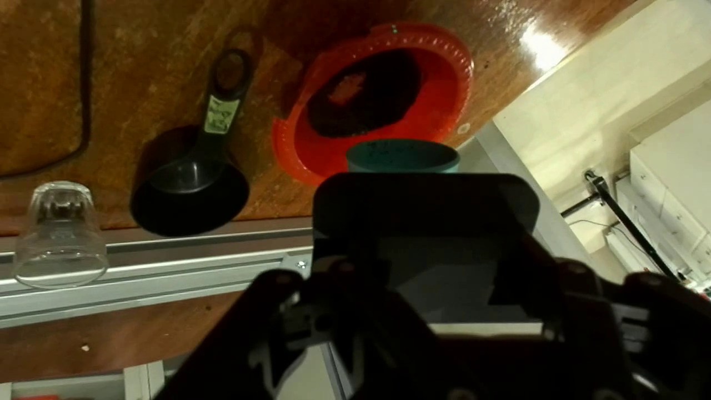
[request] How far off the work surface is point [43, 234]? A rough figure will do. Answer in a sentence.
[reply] Relative to the work surface, the height of point [43, 234] is 44 mm.
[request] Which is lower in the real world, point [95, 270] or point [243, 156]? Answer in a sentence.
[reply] The one that's lower is point [243, 156].
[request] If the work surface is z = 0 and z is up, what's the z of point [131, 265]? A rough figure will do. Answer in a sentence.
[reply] Point [131, 265] is 37 mm above the work surface.
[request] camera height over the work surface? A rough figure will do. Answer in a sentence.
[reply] The camera is 222 mm above the work surface.
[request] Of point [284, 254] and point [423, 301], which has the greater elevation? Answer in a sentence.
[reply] The one that's higher is point [423, 301].
